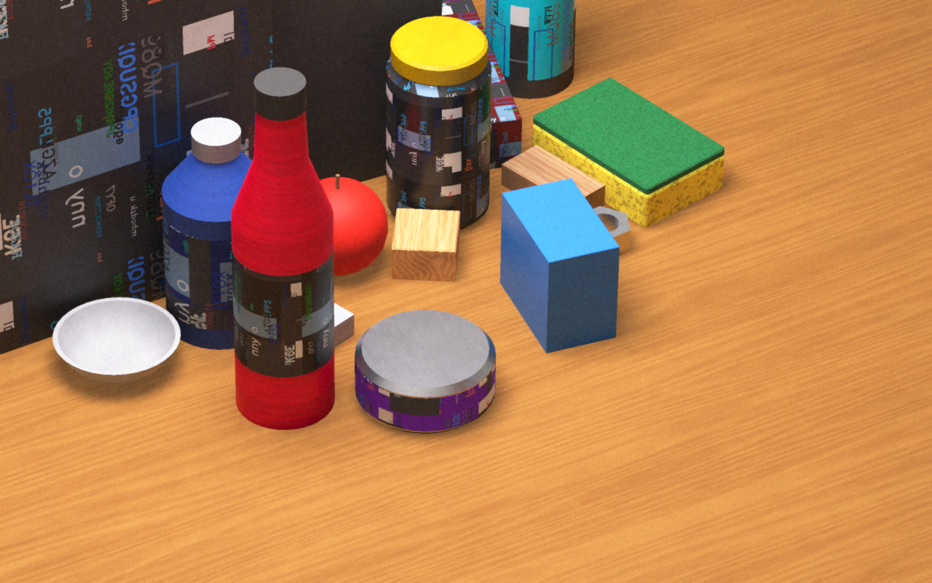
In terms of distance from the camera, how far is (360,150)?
8.888ft

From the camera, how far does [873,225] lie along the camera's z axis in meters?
2.692

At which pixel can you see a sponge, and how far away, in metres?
[632,150], 2.699 metres

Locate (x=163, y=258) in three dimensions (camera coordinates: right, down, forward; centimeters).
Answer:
(-18.8, -2.1, 260.2)

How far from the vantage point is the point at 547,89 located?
2.802 metres

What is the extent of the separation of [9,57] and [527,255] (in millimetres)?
347

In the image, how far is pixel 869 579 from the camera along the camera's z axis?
2.413m

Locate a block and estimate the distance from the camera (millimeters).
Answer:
(425, 245), 2628 millimeters

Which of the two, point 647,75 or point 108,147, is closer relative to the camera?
point 108,147

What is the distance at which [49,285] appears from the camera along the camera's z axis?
8.409 ft

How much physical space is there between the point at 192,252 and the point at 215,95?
0.322 ft

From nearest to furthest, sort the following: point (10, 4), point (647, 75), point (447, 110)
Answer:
1. point (10, 4)
2. point (447, 110)
3. point (647, 75)

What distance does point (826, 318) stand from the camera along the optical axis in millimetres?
2613

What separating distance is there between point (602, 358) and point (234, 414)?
23.1 centimetres

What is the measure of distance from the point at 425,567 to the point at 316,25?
399 millimetres

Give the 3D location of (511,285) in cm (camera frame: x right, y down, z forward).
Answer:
(2.8, -0.4, 261.6)

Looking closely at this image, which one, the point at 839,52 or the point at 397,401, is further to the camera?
the point at 839,52

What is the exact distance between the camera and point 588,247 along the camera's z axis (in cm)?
255.1

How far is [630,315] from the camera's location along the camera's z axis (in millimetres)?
2612
